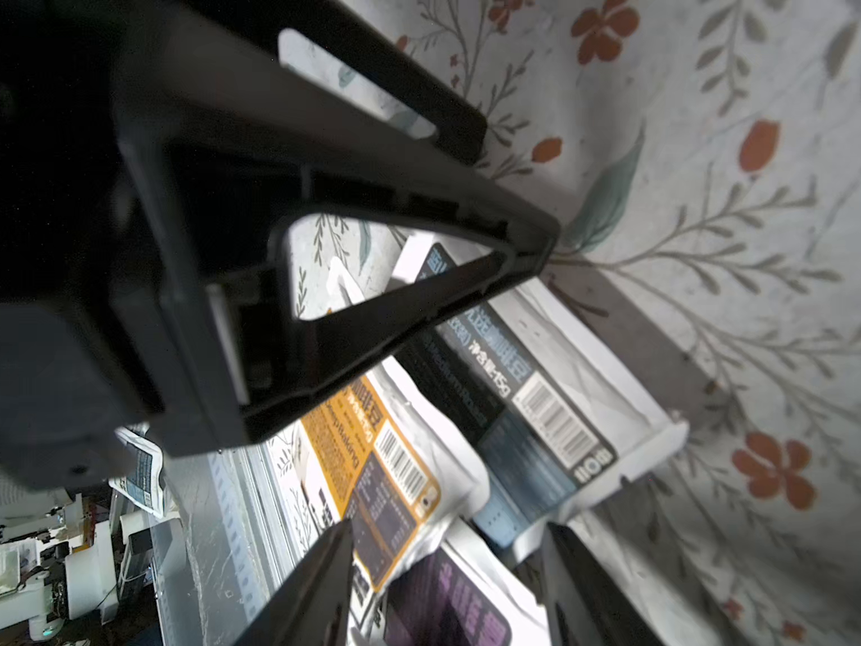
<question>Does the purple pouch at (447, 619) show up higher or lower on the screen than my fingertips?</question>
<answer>lower</answer>
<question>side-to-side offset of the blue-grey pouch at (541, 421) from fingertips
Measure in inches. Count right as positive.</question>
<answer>0.9</answer>
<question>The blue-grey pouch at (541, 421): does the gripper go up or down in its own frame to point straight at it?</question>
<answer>up</answer>
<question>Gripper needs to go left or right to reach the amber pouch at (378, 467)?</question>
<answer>left</answer>
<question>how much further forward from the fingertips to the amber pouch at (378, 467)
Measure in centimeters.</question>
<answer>2.8</answer>
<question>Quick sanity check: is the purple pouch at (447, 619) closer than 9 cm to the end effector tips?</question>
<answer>yes</answer>
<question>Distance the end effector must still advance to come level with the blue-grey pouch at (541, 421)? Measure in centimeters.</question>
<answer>1.6</answer>
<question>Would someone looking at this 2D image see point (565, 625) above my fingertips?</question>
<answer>no</answer>
